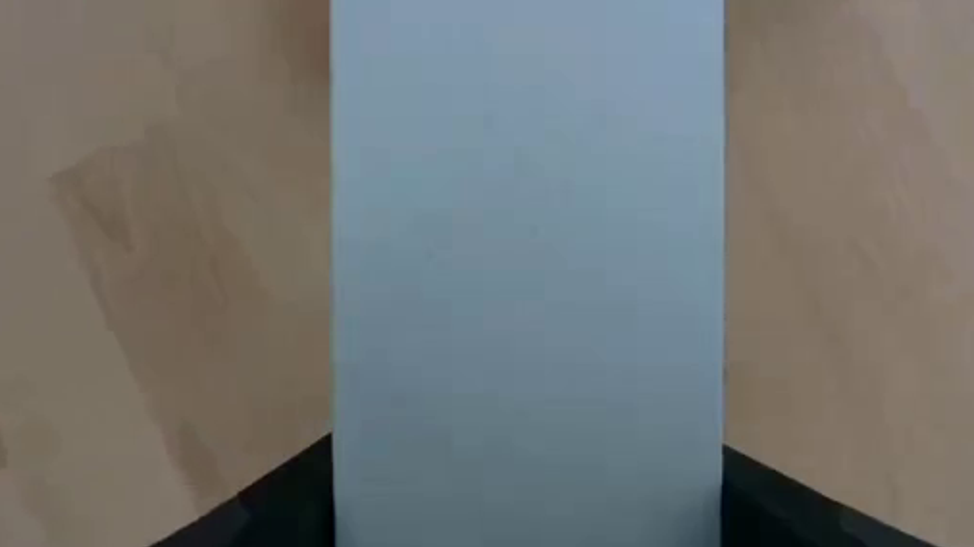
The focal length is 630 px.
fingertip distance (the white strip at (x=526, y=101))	57 mm
